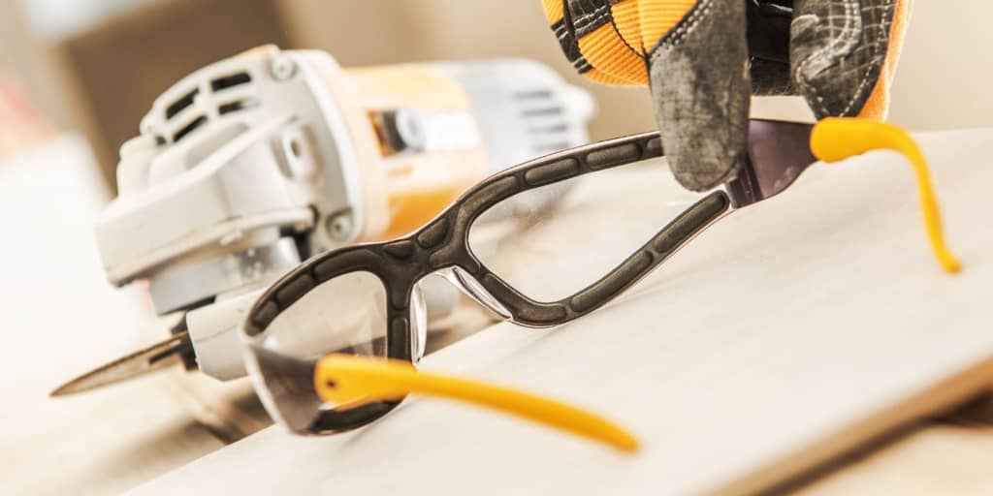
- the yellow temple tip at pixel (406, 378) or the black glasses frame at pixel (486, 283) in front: the yellow temple tip
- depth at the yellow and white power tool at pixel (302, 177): 40.1 cm
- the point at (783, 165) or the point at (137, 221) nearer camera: the point at (783, 165)
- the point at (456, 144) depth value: 47.6 cm
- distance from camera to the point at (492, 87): 52.3 cm
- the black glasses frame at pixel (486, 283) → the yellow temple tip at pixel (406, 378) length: 8.3 cm
